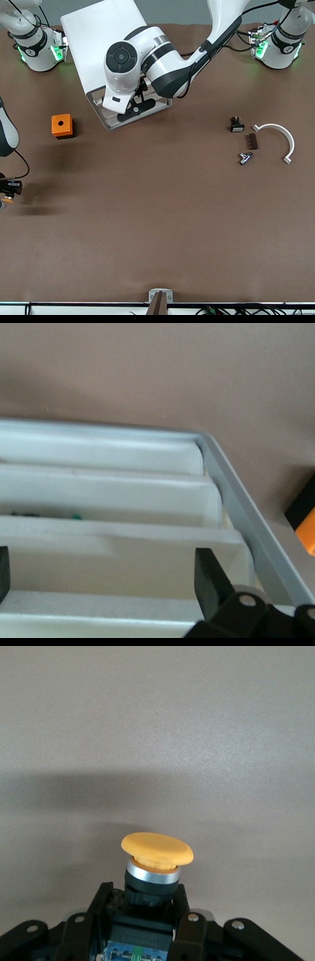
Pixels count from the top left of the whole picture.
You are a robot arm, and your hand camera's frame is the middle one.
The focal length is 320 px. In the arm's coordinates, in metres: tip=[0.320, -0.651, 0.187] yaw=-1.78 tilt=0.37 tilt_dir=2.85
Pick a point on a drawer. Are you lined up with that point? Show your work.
Drawer: pixel (73, 489)
Where the gripper would land: (117, 428)
Gap right in the picture ≈ -0.035 m
Gap up in the picture ≈ -0.024 m
Picture right, in the arm's axes = (cos(yaw), sin(yaw)) = (cos(-1.78), sin(-1.78)) = (-0.208, -0.978)
Picture up, in the arm's axes = (-sin(yaw), cos(yaw)) = (0.978, -0.208)
Move = gap right × picture right + gap up × picture up = -0.035 × (-0.208, -0.978) + (-0.024) × (0.978, -0.208) = (-0.016, 0.039) m
Target = tip + move = (0.320, -0.651) + (-0.016, 0.039) = (0.304, -0.612) m
Distance to move = √((-0.016)² + 0.039²) = 0.042 m
Lined up (within 0.02 m)? 0.042 ≥ 0.02, so no
